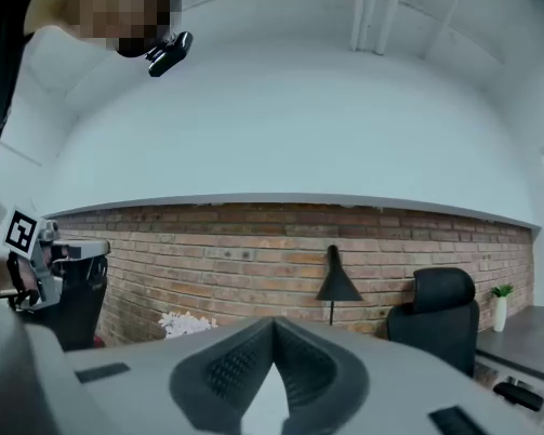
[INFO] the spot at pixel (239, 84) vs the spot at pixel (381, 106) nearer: the spot at pixel (381, 106)
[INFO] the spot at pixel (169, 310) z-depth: 65 centimeters
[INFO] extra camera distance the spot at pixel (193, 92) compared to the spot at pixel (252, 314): 29 centimeters
